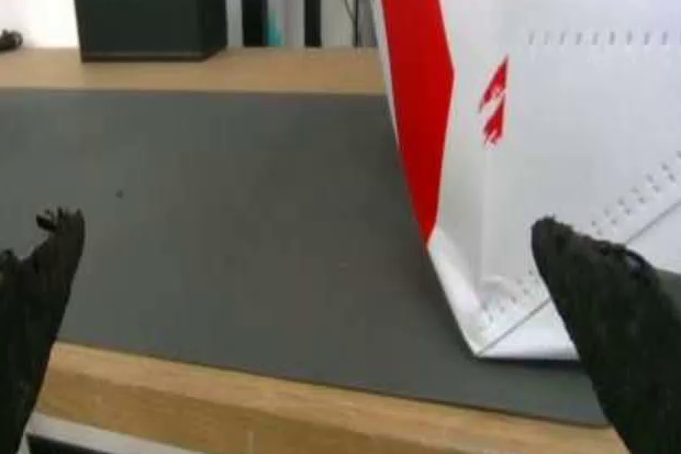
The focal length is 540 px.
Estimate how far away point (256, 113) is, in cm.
57.0
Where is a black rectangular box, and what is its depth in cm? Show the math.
Position in the image: (156, 13)
Endpoints: (77, 20), (226, 11)
Span in pixels = sqrt((226 - 77)**2 + (20 - 11)**2) = 149 px
Actual span ~ 22.6 cm
Depth = focal length * actual span / span in pixels = 540 * 22.6 / 149 = 81.9 cm
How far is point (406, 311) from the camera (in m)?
0.285
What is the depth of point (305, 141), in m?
0.508
